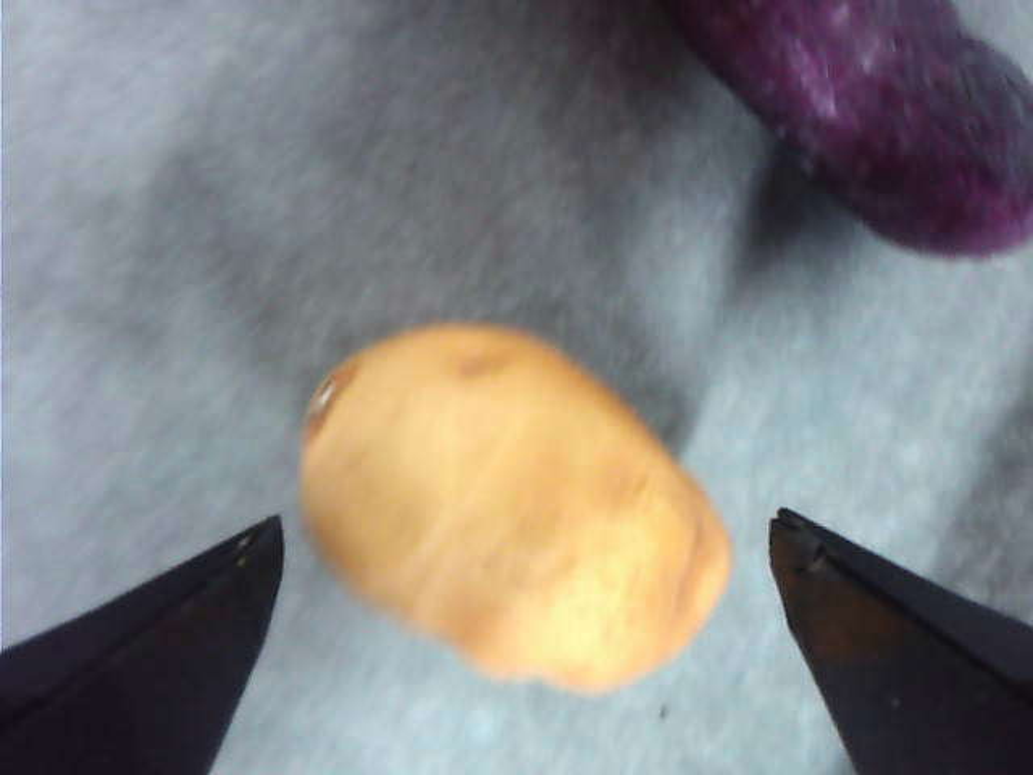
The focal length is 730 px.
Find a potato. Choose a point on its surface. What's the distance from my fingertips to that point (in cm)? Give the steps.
Where the fingertips would meet: pixel (534, 564), depth ≈ 12.3 cm
Potato: pixel (489, 496), depth ≈ 12.0 cm
Ahead = object depth - fingertip depth = 12.0 - 12.3 = -0.3 cm
Right of the fingertips ≈ -0.7 cm
Down from the fingertips ≈ -1.2 cm
Total distance = √(ahead² + right² + down²) = √((-0.3)² + (-0.7)² + (-1.2)²) = 1.4 cm
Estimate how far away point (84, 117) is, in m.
0.14
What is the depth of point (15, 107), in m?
0.13
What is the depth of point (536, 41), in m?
0.16
